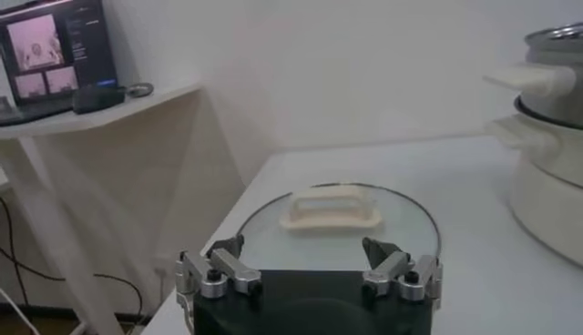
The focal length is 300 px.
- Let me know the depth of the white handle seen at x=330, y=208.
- About 40.7 centimeters from the camera.
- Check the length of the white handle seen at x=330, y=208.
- Probably 11.3 centimeters.
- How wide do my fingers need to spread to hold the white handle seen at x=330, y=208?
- 5.3 centimeters, roughly.
